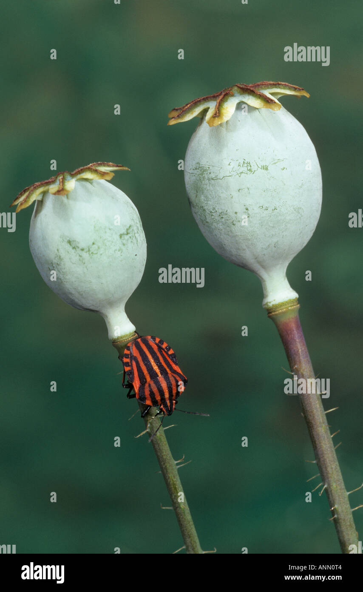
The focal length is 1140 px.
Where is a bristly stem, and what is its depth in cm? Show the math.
Pixel: (316, 422)
Edges: (284, 303), (347, 552)
Size in pixels = sqrt((347 - 284)**2 + (552 - 303)**2) = 257 px
Real size ~ 3.4 cm
Depth = focal length * real size / size in pixels = 1140 * 3.4 / 257 = 15.1 cm
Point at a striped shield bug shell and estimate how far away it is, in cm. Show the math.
Pixel: (153, 373)
Edges: (137, 338), (171, 414)
Size in pixels = sqrt((171 - 137)**2 + (414 - 338)**2) = 83 px
Real size ~ 1.1 cm
Depth = focal length * real size / size in pixels = 1140 * 1.1 / 83 = 15.1 cm
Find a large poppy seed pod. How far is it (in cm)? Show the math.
Pixel: (253, 179)
Edges: (232, 87), (278, 302)
Size in pixels = sqrt((278 - 232)**2 + (302 - 87)**2) = 220 px
Real size ~ 2.9 cm
Depth = focal length * real size / size in pixels = 1140 * 2.9 / 220 = 15.0 cm
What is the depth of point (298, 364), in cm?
15.4
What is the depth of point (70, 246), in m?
0.149
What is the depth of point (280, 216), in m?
0.148
